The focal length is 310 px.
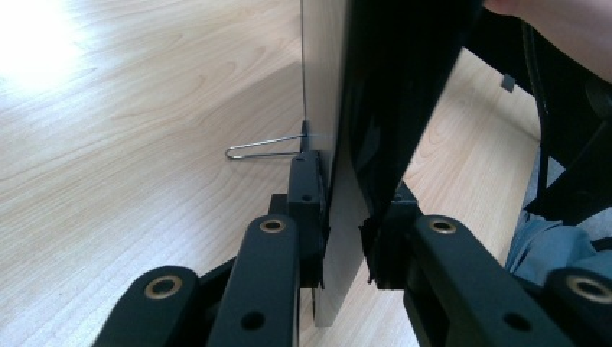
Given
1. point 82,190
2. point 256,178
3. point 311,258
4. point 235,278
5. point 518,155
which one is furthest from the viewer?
point 518,155

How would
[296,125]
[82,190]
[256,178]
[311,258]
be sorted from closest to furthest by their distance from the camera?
[311,258]
[82,190]
[256,178]
[296,125]

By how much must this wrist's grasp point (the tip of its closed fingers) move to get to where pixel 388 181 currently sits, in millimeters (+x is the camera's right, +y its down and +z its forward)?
(8, 0, -44)

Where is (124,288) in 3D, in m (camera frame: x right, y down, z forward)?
(-0.117, 0.074, 0.202)

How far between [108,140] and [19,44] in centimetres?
12.9

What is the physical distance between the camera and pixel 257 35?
0.38 m

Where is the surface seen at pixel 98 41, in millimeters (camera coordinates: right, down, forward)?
(-201, -129, 302)

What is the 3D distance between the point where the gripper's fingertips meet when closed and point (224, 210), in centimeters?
16.0

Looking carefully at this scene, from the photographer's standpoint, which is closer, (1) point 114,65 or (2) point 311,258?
(2) point 311,258

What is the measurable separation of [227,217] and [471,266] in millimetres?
211

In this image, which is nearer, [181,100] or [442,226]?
[442,226]

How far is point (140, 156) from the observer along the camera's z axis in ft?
0.83

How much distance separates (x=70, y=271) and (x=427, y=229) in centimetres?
22.3

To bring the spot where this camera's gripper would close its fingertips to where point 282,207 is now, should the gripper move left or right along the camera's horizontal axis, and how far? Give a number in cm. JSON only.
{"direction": "left", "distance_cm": 1.7}

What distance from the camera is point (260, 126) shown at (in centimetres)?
30.7

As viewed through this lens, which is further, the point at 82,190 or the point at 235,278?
the point at 82,190

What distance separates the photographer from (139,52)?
31.0cm

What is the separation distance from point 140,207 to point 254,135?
0.12 m

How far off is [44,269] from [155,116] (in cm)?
14.1

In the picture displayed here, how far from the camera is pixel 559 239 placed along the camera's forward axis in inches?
12.64

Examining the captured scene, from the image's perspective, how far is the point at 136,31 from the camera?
1.064 ft

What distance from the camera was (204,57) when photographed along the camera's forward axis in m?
0.33

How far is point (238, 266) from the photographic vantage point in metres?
0.06

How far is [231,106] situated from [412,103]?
278 millimetres

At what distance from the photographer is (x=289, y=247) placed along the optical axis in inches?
2.68

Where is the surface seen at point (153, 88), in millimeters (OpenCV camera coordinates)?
(-143, -79, 292)

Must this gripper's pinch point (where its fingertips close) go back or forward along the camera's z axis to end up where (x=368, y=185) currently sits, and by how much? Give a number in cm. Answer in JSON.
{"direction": "back", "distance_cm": 4.2}
